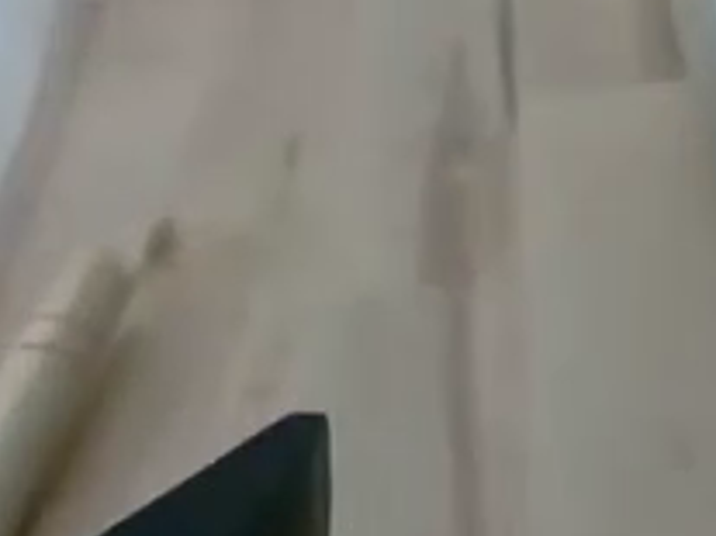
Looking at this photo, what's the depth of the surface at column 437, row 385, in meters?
~0.225 meters.
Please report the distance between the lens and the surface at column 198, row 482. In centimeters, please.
~9.0 centimeters.
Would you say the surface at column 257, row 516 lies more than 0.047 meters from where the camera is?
Yes.
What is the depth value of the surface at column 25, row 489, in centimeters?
~21.6 centimeters.
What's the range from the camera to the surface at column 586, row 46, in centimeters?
~29.0 centimeters.
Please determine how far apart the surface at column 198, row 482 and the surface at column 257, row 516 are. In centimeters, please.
~0.9 centimeters.
